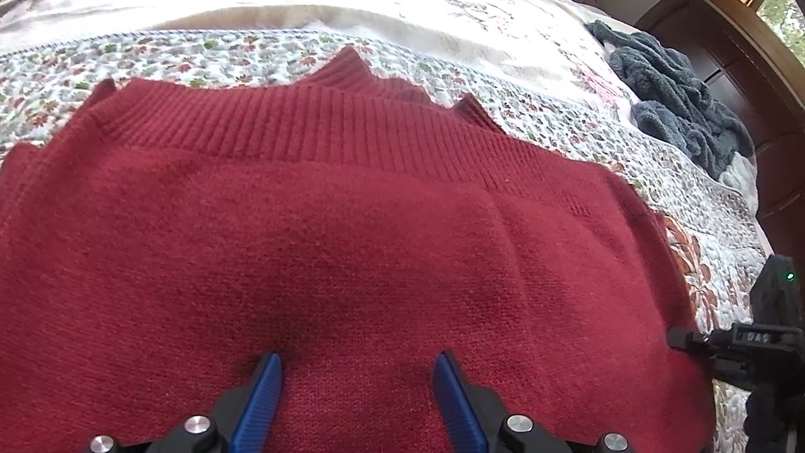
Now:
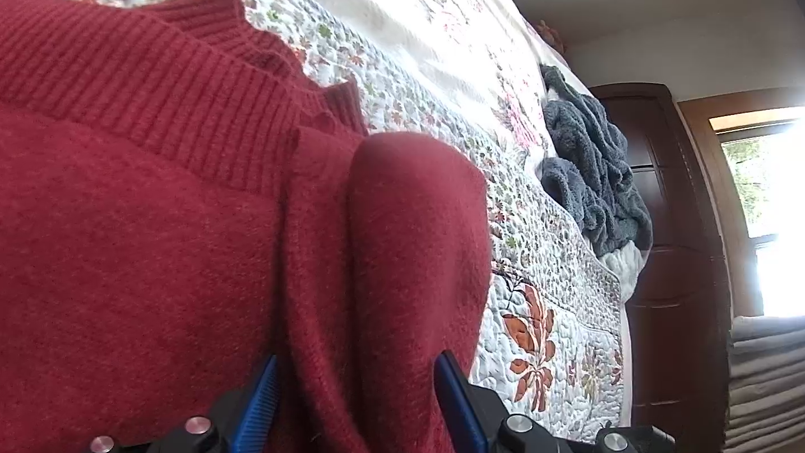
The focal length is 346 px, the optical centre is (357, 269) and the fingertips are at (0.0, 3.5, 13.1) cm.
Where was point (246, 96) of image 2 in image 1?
[417, 122]
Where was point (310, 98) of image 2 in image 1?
[451, 115]
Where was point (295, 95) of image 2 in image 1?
[445, 114]
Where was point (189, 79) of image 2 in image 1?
[373, 120]
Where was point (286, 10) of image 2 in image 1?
[391, 60]
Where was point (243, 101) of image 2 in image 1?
[416, 126]
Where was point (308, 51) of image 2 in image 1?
[423, 85]
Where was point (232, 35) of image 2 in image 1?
[374, 86]
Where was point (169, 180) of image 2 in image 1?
[400, 182]
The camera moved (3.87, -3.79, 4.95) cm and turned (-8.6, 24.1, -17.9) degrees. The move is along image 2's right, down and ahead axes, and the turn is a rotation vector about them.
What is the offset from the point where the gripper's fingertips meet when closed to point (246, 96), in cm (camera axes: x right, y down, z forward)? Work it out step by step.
Match in image 1: (417, 122)
Lens distortion: too large to triangulate
Depth by eye ≈ 14.5 cm
Right of the camera ≈ -5.3 cm
Down from the camera ≈ -8.3 cm
From the fingertips = (right, down, depth) − fingertips = (-5.3, -8.3, 14.5) − (0.0, 3.5, 13.1) = (-5.3, -11.8, 1.4) cm
Between the fingers? no
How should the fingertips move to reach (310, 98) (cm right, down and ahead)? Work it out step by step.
Match in image 1: (451, 115)
Lens distortion: too large to triangulate
Depth by eye ≈ 18.1 cm
Right of the camera ≈ -2.7 cm
Down from the camera ≈ -9.9 cm
From the fingertips = (right, down, depth) − fingertips = (-2.7, -9.9, 18.1) − (0.0, 3.5, 13.1) = (-2.7, -13.4, 5.0) cm
Between the fingers? no
